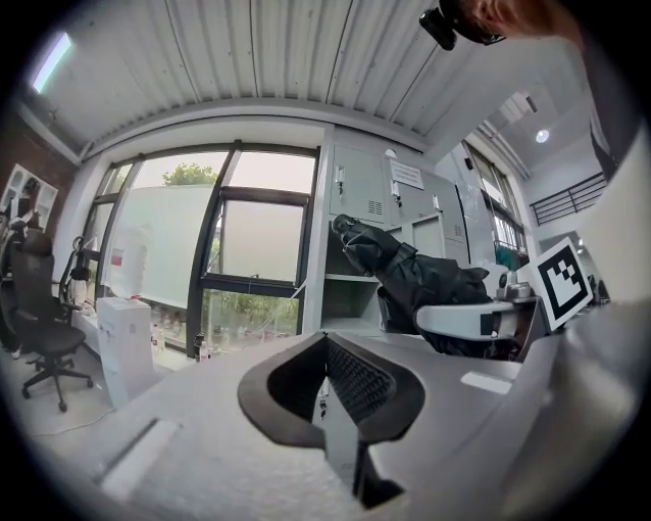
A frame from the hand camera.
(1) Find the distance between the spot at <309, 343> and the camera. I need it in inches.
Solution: I'd estimate 3.6 inches.
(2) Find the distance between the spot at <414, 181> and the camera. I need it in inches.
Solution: I'd estimate 29.4 inches.
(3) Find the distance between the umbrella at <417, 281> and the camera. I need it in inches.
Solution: I'd estimate 6.0 inches.
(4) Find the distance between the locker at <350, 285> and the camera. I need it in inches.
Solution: I'd estimate 39.2 inches.
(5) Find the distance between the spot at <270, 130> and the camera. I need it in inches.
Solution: I'd estimate 49.7 inches.
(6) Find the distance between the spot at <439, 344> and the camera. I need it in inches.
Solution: I'd estimate 5.5 inches.
